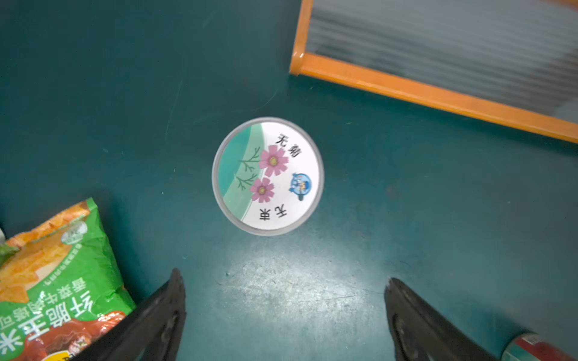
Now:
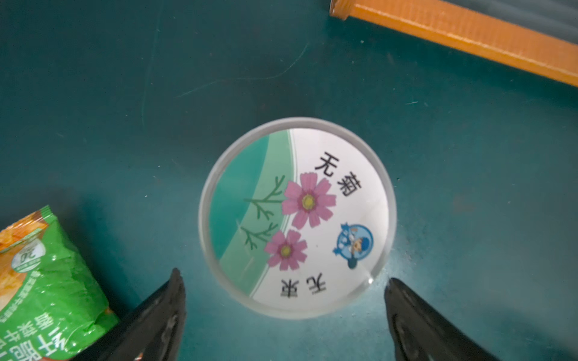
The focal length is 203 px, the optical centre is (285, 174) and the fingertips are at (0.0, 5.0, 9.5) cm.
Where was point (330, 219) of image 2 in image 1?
[286, 170]
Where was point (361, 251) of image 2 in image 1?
[305, 189]
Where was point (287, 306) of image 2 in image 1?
[264, 227]
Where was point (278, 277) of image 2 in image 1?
[258, 207]
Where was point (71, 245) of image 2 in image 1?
[103, 230]
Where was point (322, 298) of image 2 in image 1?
[284, 220]
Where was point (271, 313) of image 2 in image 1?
[254, 231]
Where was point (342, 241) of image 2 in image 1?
[294, 184]
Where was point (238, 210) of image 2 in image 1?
[235, 166]
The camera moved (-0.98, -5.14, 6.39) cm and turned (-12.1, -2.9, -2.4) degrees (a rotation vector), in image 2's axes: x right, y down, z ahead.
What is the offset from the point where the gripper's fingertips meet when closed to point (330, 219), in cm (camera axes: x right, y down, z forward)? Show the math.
Match in image 1: (286, 170)
Lens distortion: small
With the camera's turn undone = (286, 170) rotated by (12.1, 2.9, 2.4) degrees = (298, 127)
Disparity in y = 127 − 219 = -92 px
Pixels from centre = 127 − 174 = -47 px
Depth = (focal length × move down − pixels from centre × move ahead) ÷ disparity = (203 × (-5.14) − (-47) × 6.39) ÷ (-92) = (-1043.42 − (-300.33)) ÷ (-92) = -743.09 ÷ (-92) = 8.1 cm
Right of the camera = (x − centre x) × depth ÷ focal length = (330 − 285) × 8.1 ÷ 203 = 1.8 cm
Down from the camera = (y − centre y) × depth ÷ focal length = (219 − 174) × 8.1 ÷ 203 = 1.8 cm
From the fingertips = (right, down, depth) − fingertips = (1.8, 1.8, 8.1) − (0.0, 5.0, 9.5) = (1.8, -3.2, -1.4) cm
Is that point where the fingertips would close? no
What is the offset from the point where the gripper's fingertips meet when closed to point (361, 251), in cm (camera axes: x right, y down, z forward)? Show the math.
Match in image 1: (305, 189)
Lens distortion: small
With the camera's turn undone = (305, 189) rotated by (12.1, 2.9, 2.4) degrees = (316, 147)
Disparity in y = 147 − 251 = -104 px
Pixels from centre = 147 − 174 = -27 px
Depth = (focal length × move down − pixels from centre × move ahead) ÷ disparity = (203 × (-5.14) − (-27) × 6.39) ÷ (-104) = (-1043.42 − (-172.53)) ÷ (-104) = -870.89 ÷ (-104) = 8.4 cm
Right of the camera ≈ 3.1 cm
Down from the camera ≈ 3.0 cm
From the fingertips = (right, down, depth) − fingertips = (3.1, 3.0, 8.4) − (0.0, 5.0, 9.5) = (3.1, -2.0, -1.1) cm
Is that point where the fingertips would close? no
